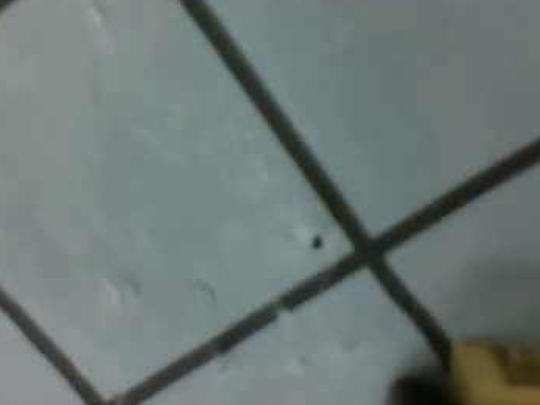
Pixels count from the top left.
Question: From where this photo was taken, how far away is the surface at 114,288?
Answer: 5 inches

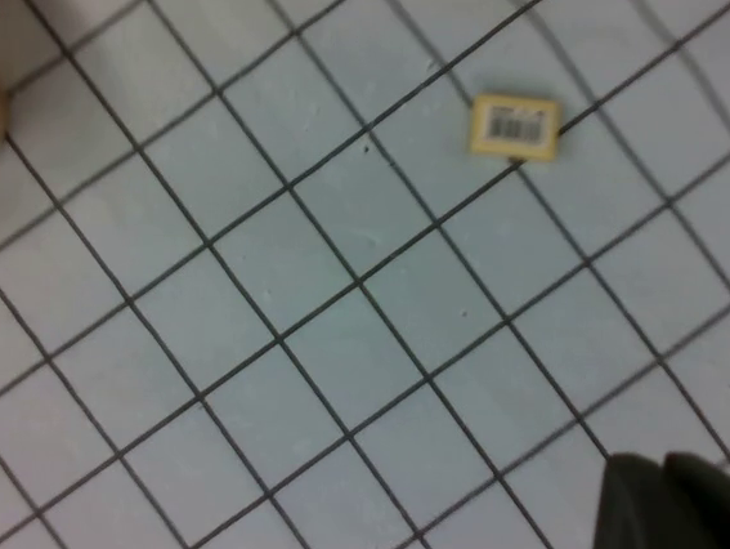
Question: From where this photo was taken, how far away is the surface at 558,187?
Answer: 13 inches

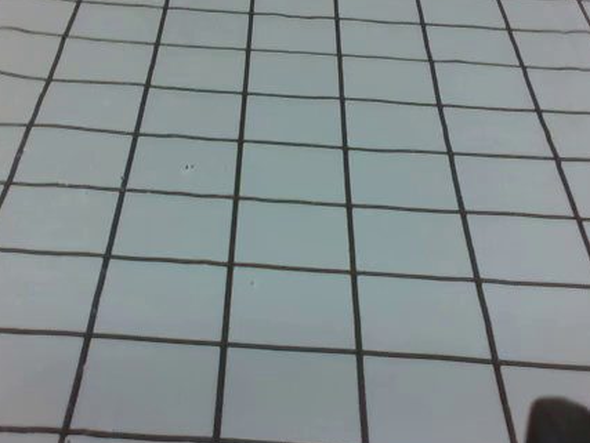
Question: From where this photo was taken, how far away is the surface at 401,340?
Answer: 13 inches

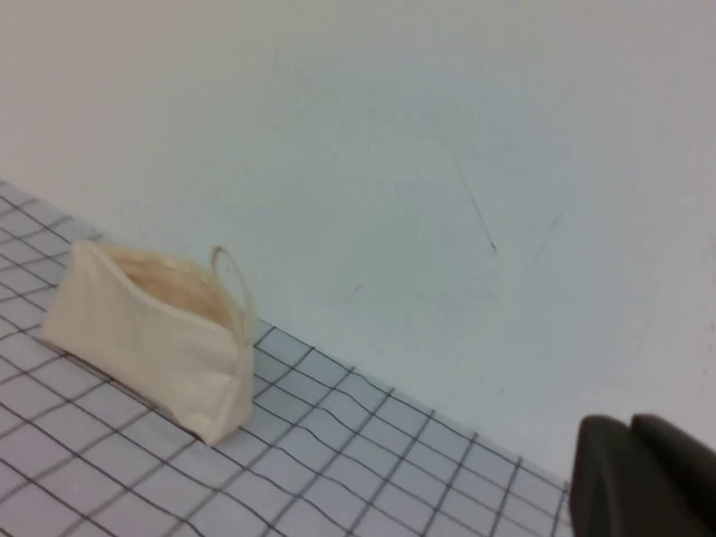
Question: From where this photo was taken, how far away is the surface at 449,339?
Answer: 27 inches

